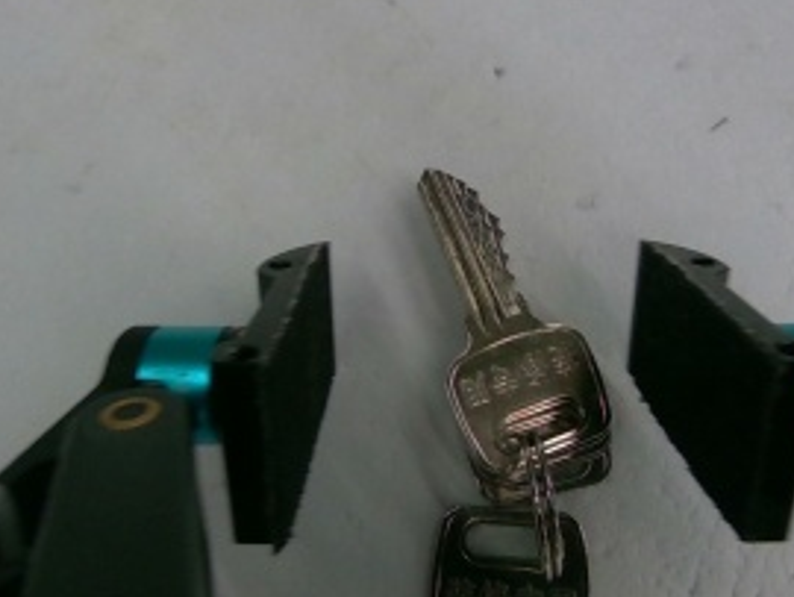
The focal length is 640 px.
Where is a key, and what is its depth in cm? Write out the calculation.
Location: (524, 377)
Edges: (455, 178), (558, 488)
Apparent size = sqrt((558 - 455)^2 + (488 - 178)^2) = 327 px
True size: about 5.5 cm
Distance = focal length * true size / apparent size = 640 * 5.5 / 327 = 10.8 cm
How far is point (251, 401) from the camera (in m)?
0.07
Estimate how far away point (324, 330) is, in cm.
9.7
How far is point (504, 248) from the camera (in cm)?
11.8
